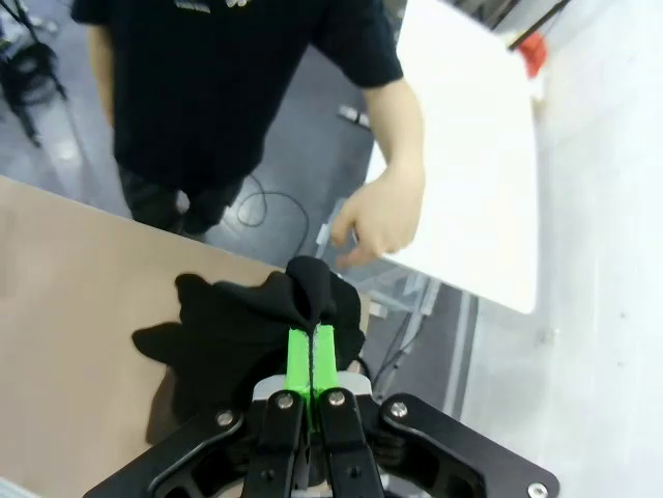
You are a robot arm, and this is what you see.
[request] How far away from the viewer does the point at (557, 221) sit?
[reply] around 152.9 centimetres
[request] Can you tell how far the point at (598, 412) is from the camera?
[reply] around 101.8 centimetres
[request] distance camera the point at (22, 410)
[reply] around 49.6 centimetres
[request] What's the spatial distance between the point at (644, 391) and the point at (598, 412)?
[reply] around 20.8 centimetres
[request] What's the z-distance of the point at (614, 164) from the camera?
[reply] around 123.3 centimetres
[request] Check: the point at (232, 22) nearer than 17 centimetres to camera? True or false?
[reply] false
